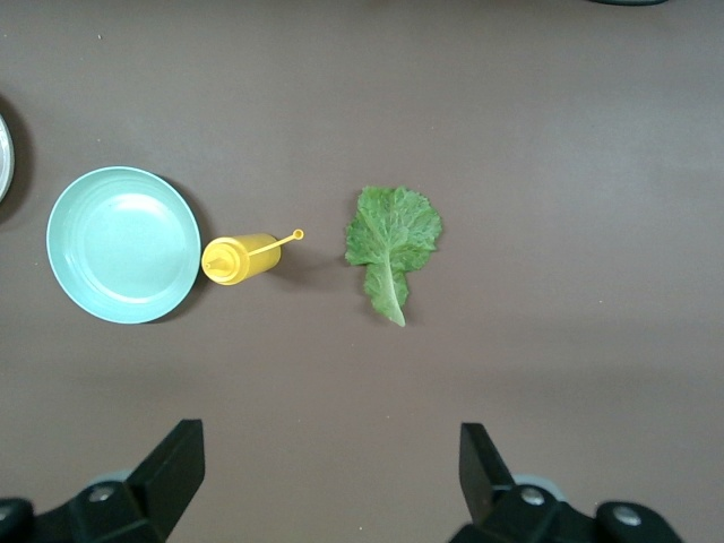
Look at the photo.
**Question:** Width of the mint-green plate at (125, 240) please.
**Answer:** 0.197 m

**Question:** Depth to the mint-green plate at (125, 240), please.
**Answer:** 0.566 m

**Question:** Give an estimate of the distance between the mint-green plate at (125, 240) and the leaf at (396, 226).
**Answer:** 0.352 m

